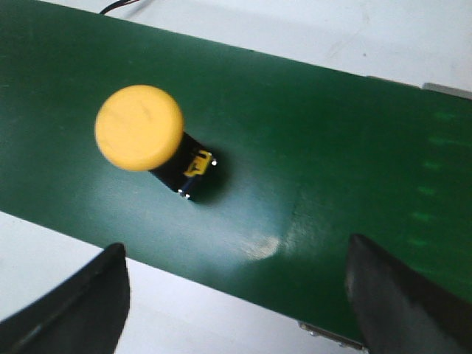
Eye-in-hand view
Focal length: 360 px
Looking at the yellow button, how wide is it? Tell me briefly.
Just about 35 mm.

